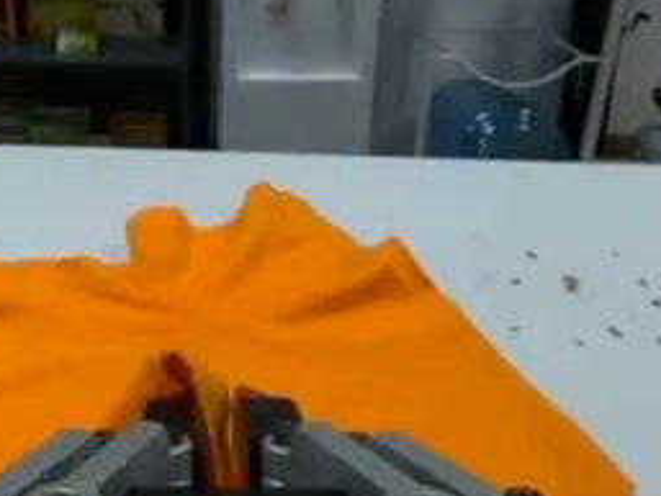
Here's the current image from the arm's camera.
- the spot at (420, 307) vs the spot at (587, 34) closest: The spot at (420, 307)
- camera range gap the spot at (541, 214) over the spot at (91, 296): 0.11 m
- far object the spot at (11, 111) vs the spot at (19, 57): The spot at (11, 111)
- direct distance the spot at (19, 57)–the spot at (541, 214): 1.41 m
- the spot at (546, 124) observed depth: 1.79 m
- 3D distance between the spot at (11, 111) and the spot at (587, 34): 1.31 m
